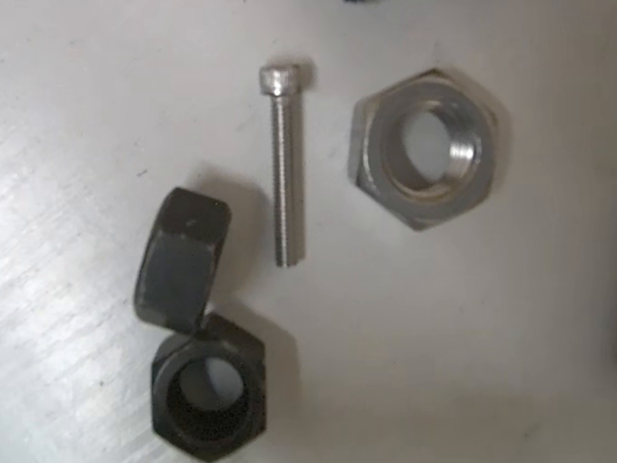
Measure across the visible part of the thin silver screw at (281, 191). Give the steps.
Physical span ≈ 3.5 cm
Opposite edges: (281, 64), (281, 266)
Span in the image = 266 - 64 = 202 px
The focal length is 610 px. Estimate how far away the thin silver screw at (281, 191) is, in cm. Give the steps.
Depth = focal length · physical span / span in the image = 610 · 3.5 / 202 = 10.6 cm
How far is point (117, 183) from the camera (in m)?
0.12
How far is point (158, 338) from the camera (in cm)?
11.8
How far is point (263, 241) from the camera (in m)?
0.12
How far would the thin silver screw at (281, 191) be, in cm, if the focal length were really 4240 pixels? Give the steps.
Depth = focal length · physical span / span in the image = 4240 · 3.5 / 202 = 73.5 cm
